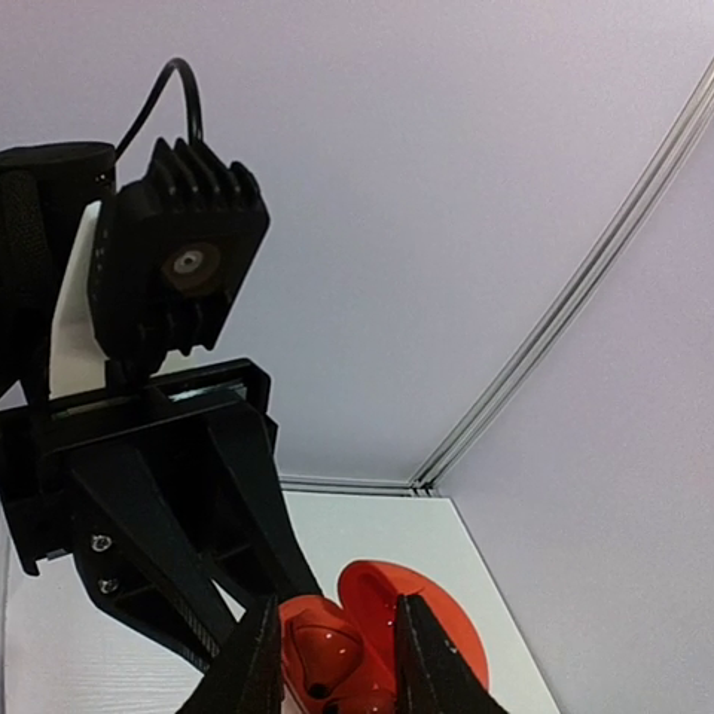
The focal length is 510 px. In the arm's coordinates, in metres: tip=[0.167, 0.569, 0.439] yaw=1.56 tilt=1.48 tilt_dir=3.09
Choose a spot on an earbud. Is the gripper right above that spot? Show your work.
Earbud: pixel (322, 661)
Spot straight below the gripper: (318, 634)
Offset right in the image ≈ 0.002 m
Offset up in the image ≈ -0.006 m
Image right, in the arm's axes = (cos(yaw), sin(yaw)) = (cos(1.56), sin(1.56)) = (0.011, 1.000)
Image up, in the arm's axes = (-sin(yaw), cos(yaw)) = (-1.000, 0.011)
Move = offset right × image right + offset up × image up = 0.002 × (0.011, 1.000) + (-0.006) × (-1.000, 0.011) = (0.006, 0.002) m
New position = tip + move = (0.167, 0.569) + (0.006, 0.002) = (0.173, 0.571) m
Distance to move = √(0.006² + 0.002²) = 0.006 m
Lined up (within 0.02 m)? 0.006 < 0.02, so yes
